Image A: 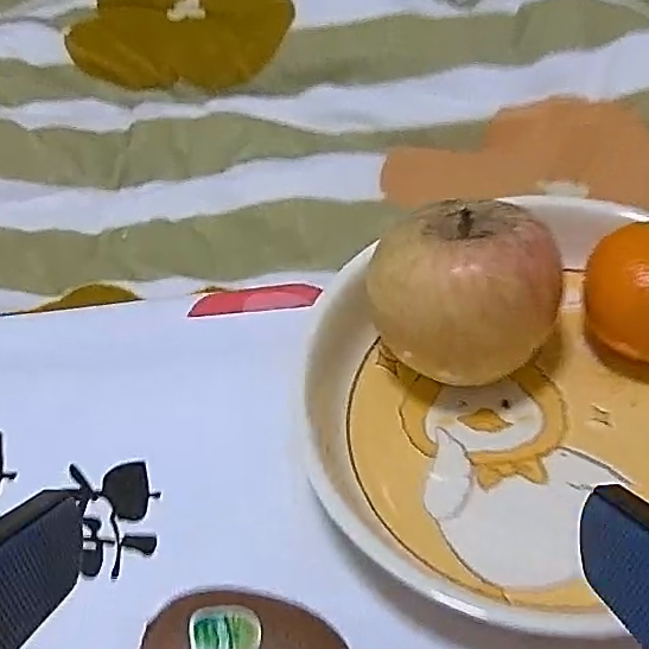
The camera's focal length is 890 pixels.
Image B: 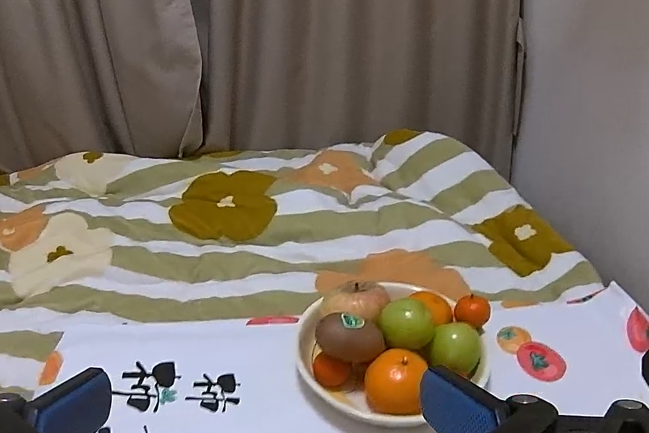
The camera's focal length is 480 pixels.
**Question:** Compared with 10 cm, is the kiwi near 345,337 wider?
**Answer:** no

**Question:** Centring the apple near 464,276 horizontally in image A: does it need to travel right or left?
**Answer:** left

